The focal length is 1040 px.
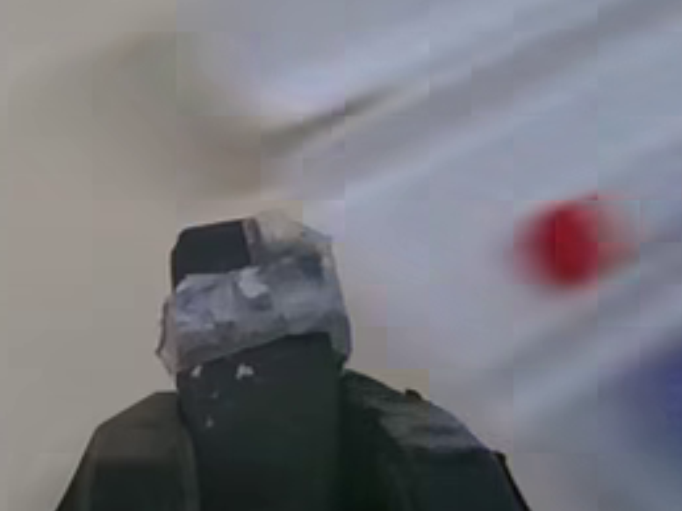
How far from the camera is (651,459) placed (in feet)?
0.579

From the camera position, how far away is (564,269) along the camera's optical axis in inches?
7.94

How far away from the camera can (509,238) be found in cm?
20.4

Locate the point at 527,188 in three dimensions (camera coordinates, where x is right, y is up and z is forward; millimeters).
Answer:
(36, 13, 212)

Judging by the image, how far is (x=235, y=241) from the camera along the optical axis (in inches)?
3.75

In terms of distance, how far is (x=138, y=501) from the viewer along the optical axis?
2.81 inches

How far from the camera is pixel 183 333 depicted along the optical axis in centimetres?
8.7

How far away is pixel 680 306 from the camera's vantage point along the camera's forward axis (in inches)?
7.87

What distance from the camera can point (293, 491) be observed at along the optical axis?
0.083m

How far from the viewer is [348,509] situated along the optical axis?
84 millimetres
